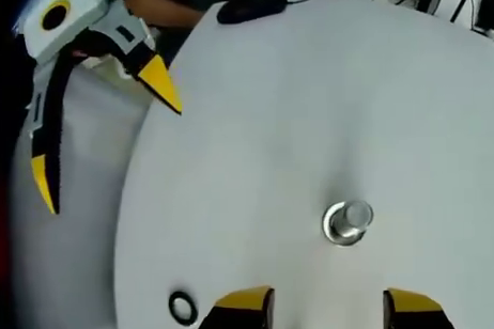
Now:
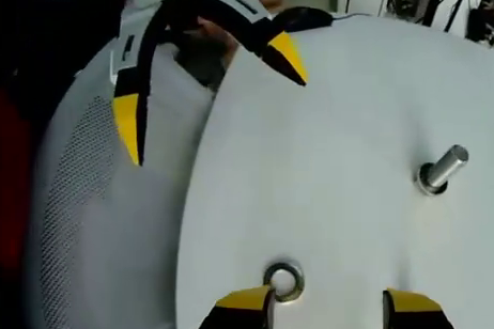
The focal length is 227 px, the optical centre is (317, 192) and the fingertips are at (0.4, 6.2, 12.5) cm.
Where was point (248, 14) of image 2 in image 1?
[124, 43]
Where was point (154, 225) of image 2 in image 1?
[94, 238]
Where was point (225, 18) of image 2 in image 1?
[111, 48]
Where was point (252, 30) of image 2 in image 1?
[128, 60]
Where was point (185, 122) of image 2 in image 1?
[118, 137]
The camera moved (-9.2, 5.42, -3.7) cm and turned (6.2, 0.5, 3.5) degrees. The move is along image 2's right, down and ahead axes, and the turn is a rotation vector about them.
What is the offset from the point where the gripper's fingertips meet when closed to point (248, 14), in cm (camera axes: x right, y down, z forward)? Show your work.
In image 1: (124, 43)
Lens distortion: too large to triangulate
Estimated depth ≈ 13.7 cm
Right of the camera ≈ -5.7 cm
Down from the camera ≈ -14.6 cm
From the fingertips = (right, down, depth) - fingertips = (-5.7, -14.6, 13.7) - (0.4, 6.2, 12.5) = (-6.1, -20.8, 1.2) cm
Between the fingers? no
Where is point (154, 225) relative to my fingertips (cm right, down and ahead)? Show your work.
In image 1: (94, 238)
Lens distortion: too large to triangulate
Estimated depth ≈ 19.3 cm
Right of the camera ≈ -17.3 cm
Down from the camera ≈ 3.5 cm
From the fingertips = (right, down, depth) - fingertips = (-17.3, 3.5, 19.3) - (0.4, 6.2, 12.5) = (-17.7, -2.7, 6.8) cm
Between the fingers? no
